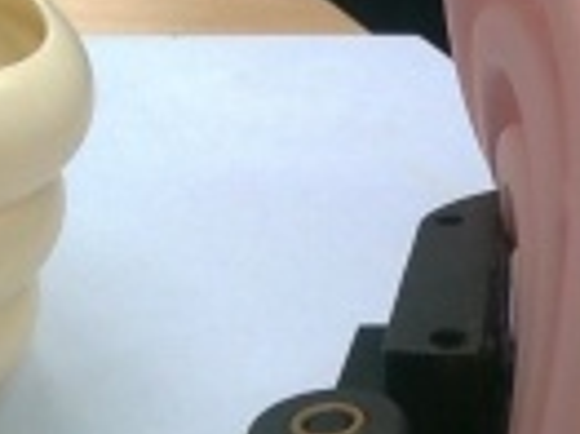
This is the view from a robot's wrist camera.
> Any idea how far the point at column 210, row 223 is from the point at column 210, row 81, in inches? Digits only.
4.8
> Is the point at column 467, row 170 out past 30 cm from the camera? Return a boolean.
True
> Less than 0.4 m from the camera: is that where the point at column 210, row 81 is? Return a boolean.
False
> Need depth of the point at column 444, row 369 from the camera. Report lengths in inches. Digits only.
3.3
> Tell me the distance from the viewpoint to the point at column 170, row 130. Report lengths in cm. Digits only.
43.8
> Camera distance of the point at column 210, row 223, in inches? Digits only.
15.3
